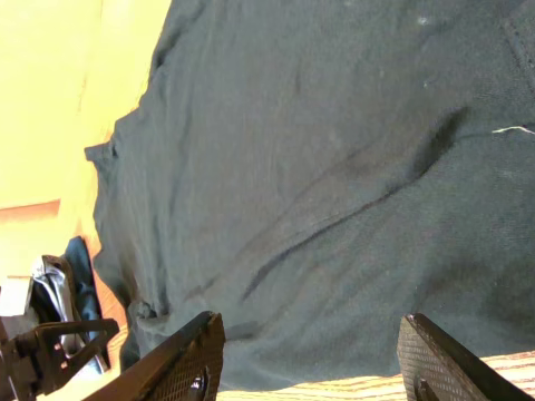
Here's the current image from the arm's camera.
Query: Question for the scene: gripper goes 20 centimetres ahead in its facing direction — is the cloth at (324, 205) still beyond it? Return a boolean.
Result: false
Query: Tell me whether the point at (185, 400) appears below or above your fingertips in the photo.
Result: below
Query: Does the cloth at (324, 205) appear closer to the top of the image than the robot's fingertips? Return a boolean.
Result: true
